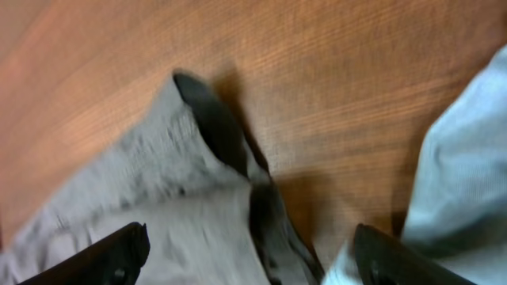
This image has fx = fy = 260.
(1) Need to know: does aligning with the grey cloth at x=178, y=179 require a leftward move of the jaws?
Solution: yes
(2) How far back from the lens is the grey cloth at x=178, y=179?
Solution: 177mm
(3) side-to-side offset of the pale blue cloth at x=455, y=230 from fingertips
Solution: right 81mm
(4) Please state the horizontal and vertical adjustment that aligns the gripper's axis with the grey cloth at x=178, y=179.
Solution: left 50mm and down 26mm
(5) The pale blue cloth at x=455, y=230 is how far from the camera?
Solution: 101mm
